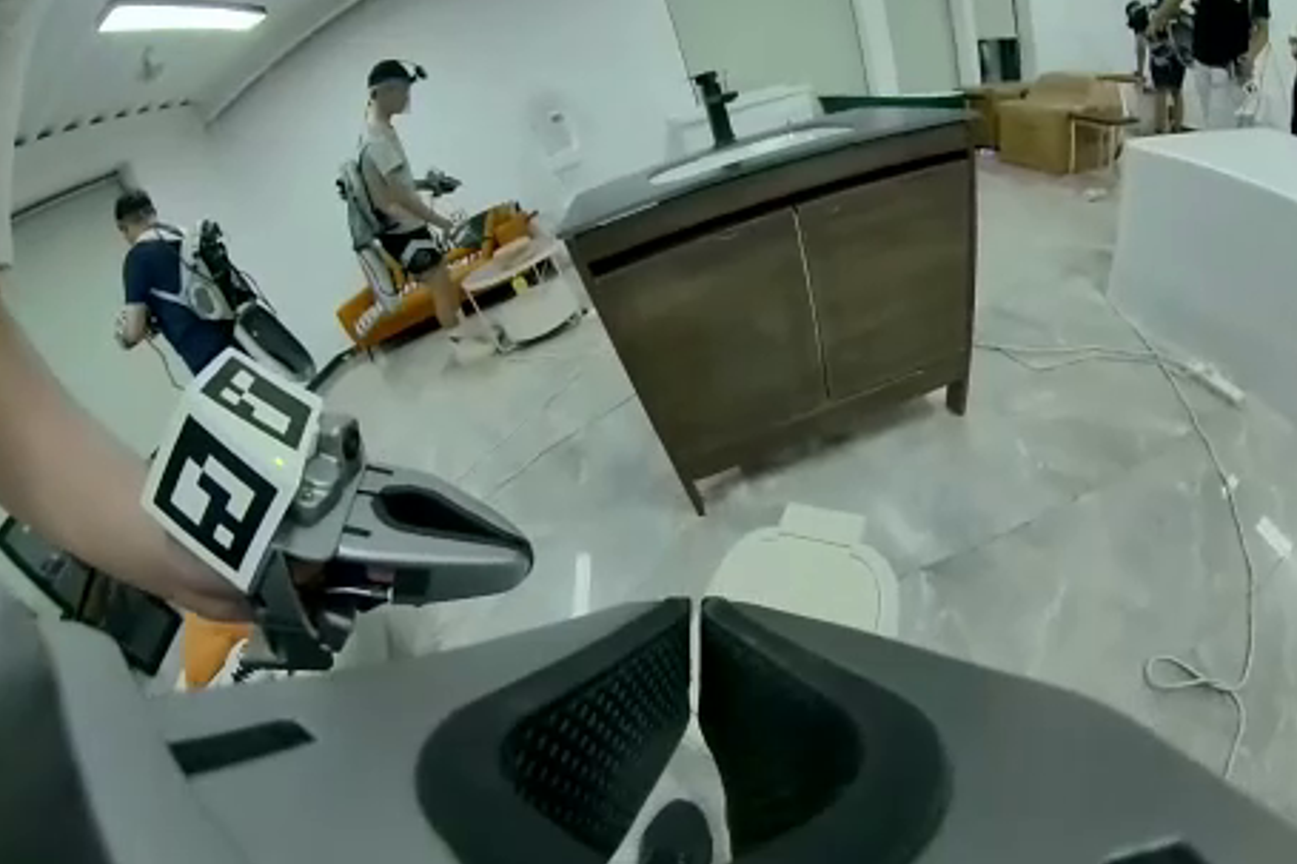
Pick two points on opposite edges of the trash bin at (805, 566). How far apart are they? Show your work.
Actual size: about 19.9 cm
Edge pixels: (733, 544), (895, 579)
Size in pixels = sqrt((895 - 733)^2 + (579 - 544)^2) = 166 px
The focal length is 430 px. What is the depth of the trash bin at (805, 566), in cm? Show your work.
Depth = focal length * actual size / size in pixels = 430 * 19.9 / 166 = 51.5 cm
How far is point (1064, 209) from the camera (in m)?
1.82
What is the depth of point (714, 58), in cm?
281.9
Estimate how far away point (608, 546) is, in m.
1.09
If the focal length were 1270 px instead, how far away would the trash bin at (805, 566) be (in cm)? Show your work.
Depth = focal length * actual size / size in pixels = 1270 * 19.9 / 166 = 152.2 cm
